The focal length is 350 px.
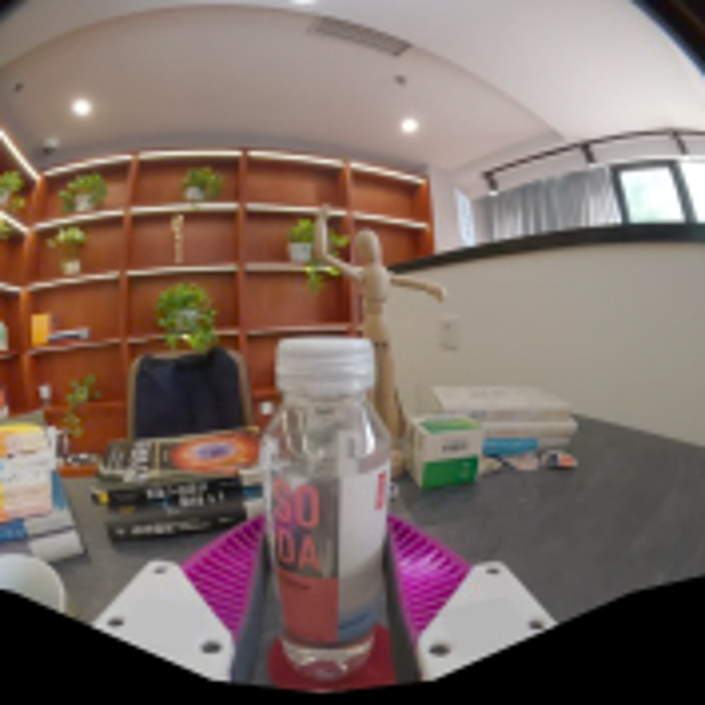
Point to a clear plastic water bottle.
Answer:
(328, 471)

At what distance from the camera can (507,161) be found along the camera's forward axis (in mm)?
2368

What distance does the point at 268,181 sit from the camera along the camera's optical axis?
93.19 inches

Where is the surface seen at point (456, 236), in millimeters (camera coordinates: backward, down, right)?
(-2981, -1065, 959)

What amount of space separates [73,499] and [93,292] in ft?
7.267

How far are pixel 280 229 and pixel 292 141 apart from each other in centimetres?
74.0

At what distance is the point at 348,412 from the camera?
104 mm

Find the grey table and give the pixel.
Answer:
(615, 523)

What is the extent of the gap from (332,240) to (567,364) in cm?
198.7

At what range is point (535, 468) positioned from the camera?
44.7 cm

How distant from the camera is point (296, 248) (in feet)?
7.573

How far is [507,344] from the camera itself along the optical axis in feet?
2.888

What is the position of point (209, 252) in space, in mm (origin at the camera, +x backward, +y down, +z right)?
(-2203, -707, -978)

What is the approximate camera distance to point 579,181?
6.316 ft

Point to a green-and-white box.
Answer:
[448, 452]

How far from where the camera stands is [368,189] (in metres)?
2.720

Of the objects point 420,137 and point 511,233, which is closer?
point 420,137

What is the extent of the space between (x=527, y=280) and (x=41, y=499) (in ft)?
3.332

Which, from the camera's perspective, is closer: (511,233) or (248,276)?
(248,276)

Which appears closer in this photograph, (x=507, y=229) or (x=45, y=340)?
(x=45, y=340)
